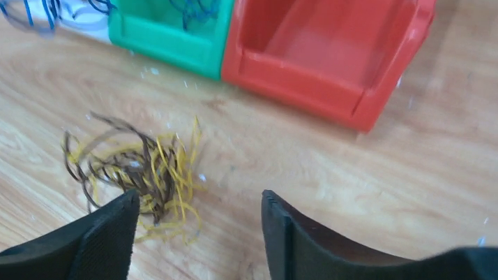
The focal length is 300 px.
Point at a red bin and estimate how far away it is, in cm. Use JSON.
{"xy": [323, 47], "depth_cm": 27.0}
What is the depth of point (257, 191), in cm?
23.0
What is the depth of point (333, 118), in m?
0.216
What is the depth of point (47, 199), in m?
0.260
